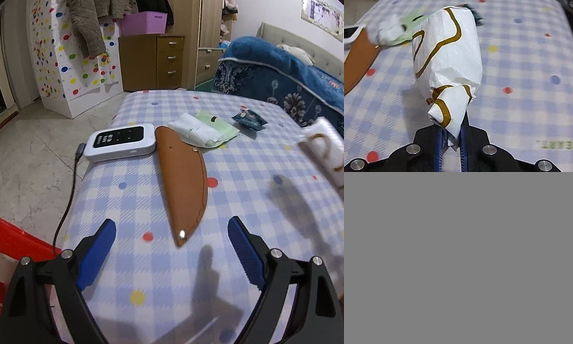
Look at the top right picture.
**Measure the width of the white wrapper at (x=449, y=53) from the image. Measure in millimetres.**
48

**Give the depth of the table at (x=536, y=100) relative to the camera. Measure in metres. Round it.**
0.20

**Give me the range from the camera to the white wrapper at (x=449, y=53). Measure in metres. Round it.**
0.12

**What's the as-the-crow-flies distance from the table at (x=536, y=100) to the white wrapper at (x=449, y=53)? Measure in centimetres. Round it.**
13

